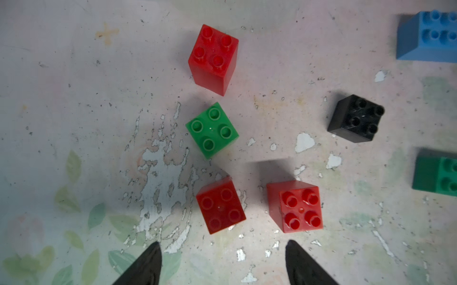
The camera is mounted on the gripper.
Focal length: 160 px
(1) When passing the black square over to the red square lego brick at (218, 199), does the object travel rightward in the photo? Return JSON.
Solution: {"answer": "no"}
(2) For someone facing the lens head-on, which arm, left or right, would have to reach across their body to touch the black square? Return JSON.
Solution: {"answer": "right"}
